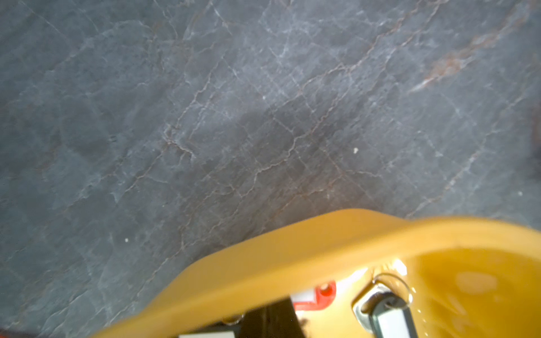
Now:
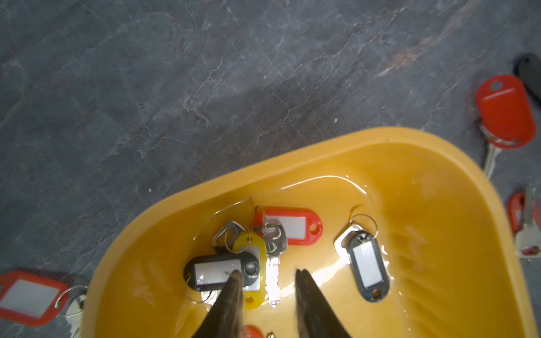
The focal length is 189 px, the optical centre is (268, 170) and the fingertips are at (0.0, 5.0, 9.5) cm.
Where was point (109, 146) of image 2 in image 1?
[77, 189]
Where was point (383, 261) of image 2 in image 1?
[417, 334]
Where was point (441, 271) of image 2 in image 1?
out of view
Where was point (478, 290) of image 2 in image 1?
out of view
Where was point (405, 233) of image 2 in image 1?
[448, 305]
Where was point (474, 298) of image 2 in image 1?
out of view
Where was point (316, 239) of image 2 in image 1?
[329, 302]
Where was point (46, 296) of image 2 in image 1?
out of view
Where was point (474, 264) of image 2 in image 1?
out of view
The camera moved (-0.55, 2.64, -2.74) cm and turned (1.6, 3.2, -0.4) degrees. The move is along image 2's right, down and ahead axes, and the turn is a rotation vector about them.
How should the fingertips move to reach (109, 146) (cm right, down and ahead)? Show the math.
Same point in image 1: (77, 189)
Lens distortion: small
With the camera's turn undone = (77, 189) rotated by (-1.6, -3.2, 0.4) degrees = (54, 194)
Parallax in x = 54 - 109 = -55 px
Pixels from centre = 54 - 268 = -214 px
Depth = (focal length * move right - pixels from centre * move ahead) / parallax = (189 * (-0.55) - (-214) * (-2.74)) / (-55) = (-103.95 - 586.36) / (-55) = -690.31 / (-55) = 12.6 cm
Right of the camera = (x - centre x) * depth / focal length = (109 - 268) * 12.6 / 189 = -10.6 cm
Down from the camera = (y - centre y) * depth / focal length = (146 - 170) * 12.6 / 189 = -1.6 cm
From the fingertips = (right, down, depth) - fingertips = (-10.6, -1.6, 12.6) - (0.0, 5.0, 9.5) = (-10.6, -6.6, 3.1) cm
Between the fingers? no
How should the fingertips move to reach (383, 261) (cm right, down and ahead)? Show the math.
Same point in image 1: (417, 334)
Lens distortion: small
With the camera's turn undone = (417, 334) rotated by (-1.6, -3.2, 0.4) degrees = (403, 337)
Parallax in y = 337 - 261 = 76 px
Pixels from centre = 337 - 170 = 167 px
Depth = (focal length * move down - pixels from centre * move ahead) / parallax = (189 * 2.64 - 167 * (-2.74)) / 76 = (498.96 - (-457.58)) / 76 = 956.54 / 76 = 12.6 cm
Right of the camera ~ 7.6 cm
Down from the camera ~ 5.7 cm
From the fingertips = (right, down, depth) - fingertips = (7.6, 5.7, 12.6) - (0.0, 5.0, 9.5) = (7.6, 0.7, 3.1) cm
Between the fingers? no
